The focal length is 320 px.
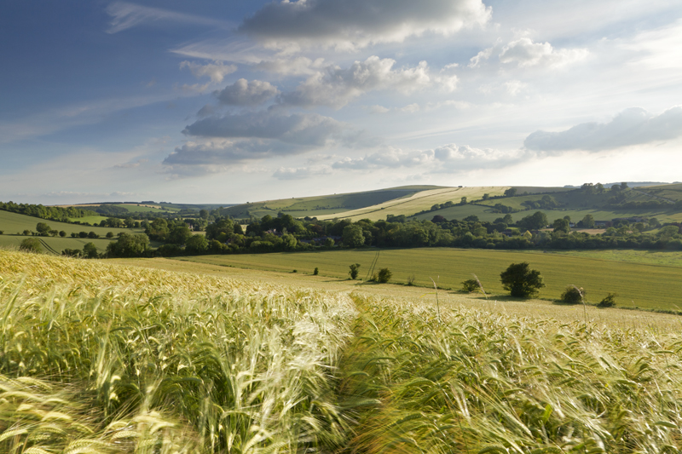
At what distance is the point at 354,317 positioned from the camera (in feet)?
23.6

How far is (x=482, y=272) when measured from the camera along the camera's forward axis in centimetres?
6488

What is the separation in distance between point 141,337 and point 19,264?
12.5 meters

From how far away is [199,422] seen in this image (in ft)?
6.95

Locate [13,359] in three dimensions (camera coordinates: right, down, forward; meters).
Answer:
(-2.72, 1.10, 2.64)

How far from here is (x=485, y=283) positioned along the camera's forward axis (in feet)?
185

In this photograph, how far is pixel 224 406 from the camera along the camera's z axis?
2.28 meters

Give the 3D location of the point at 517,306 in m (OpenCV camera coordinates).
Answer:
(16.80, 7.53, 30.16)

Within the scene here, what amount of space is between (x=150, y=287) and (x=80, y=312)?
472 cm

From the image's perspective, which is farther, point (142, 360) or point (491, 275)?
point (491, 275)

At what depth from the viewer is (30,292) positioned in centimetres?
464

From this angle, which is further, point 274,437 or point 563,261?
point 563,261

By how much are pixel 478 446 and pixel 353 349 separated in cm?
245

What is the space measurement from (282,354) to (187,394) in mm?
1004

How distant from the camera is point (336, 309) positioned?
6.67 meters

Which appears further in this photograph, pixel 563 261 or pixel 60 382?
pixel 563 261

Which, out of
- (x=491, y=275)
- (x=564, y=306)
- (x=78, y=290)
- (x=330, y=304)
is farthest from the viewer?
(x=491, y=275)

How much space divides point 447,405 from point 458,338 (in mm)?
1492

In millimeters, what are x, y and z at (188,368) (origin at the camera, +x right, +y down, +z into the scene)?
(-1322, 1230, 2760)

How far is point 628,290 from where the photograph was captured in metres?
49.7

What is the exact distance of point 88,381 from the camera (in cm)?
245

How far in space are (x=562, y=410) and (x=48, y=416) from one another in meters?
3.37

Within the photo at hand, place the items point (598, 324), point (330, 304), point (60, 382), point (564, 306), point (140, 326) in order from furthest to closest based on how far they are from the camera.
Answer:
point (564, 306)
point (598, 324)
point (330, 304)
point (140, 326)
point (60, 382)
